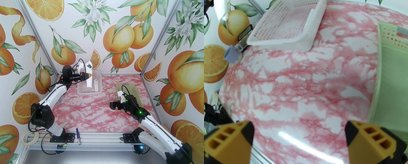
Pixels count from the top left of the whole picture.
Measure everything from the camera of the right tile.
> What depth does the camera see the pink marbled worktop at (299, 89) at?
300mm
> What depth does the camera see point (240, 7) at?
559mm
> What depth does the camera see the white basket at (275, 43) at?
258mm
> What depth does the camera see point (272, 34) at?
428mm
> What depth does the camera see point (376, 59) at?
227mm
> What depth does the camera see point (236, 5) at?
531mm
